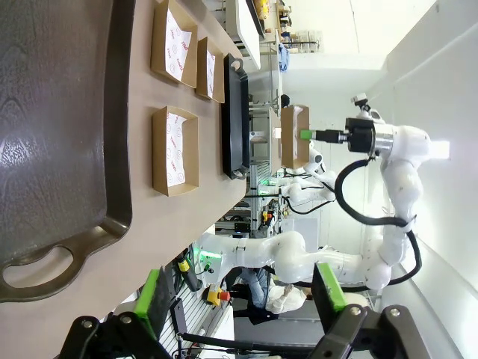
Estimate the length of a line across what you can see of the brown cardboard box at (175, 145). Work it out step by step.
Physical span ≈ 15.9 cm
Edge pixels: (175, 107), (175, 195)
Apparent span = 195 - 107 = 88 px
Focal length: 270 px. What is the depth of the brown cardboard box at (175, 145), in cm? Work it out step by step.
Distance from the camera = focal length × physical span / apparent span = 270 × 15.9 / 88 = 48.8 cm
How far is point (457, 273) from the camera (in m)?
1.845
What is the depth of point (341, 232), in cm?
429.0
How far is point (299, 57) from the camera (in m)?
4.196
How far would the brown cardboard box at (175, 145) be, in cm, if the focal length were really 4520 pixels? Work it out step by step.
Distance from the camera = focal length × physical span / apparent span = 4520 × 15.9 / 88 = 816.7 cm
